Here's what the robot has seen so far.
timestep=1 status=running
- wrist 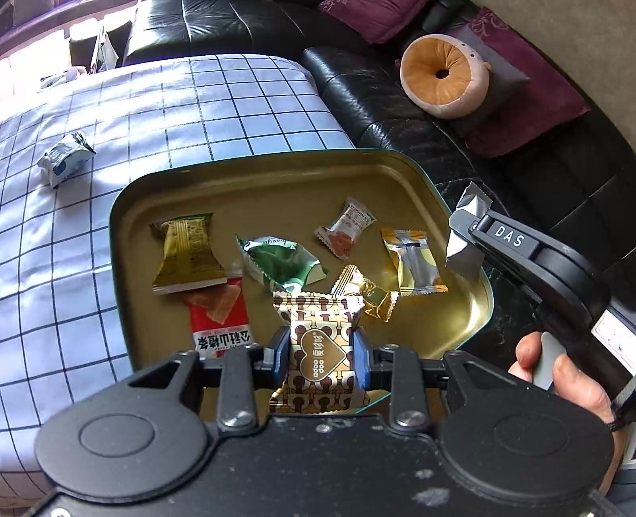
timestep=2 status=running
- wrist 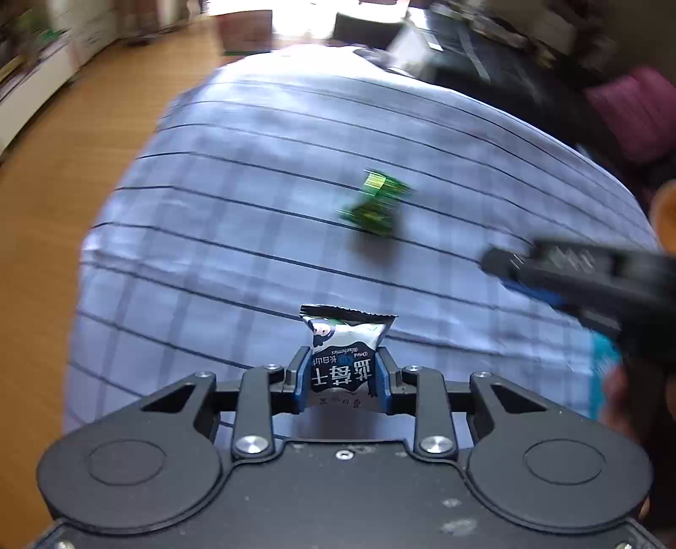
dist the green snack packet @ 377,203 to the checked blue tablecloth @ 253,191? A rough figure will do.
Around 85 mm, point to point.
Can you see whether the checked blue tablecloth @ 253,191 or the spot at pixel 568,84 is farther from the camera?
My answer is the spot at pixel 568,84.
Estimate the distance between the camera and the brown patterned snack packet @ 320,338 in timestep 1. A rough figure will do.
That's 126 mm.
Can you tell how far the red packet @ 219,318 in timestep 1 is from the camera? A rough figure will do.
About 183 mm.
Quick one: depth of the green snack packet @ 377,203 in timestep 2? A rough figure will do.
I'd estimate 206 mm.
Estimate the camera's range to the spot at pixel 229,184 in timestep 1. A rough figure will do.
I'd say 232 mm.
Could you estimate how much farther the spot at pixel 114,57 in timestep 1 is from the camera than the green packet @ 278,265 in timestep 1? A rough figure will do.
The gap is 366 mm.
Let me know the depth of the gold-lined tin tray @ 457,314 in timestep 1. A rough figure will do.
Close to 263 mm.
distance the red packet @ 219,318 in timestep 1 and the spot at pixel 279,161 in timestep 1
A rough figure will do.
Roughly 138 mm in a straight line.
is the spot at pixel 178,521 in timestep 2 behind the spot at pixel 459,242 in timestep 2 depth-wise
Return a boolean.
false
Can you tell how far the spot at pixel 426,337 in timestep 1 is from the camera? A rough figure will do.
Depth: 240 mm.
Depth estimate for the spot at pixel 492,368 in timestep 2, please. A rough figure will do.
Roughly 189 mm from the viewpoint.
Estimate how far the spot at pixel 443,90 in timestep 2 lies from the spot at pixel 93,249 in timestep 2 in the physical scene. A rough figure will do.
About 357 mm, straight-line.
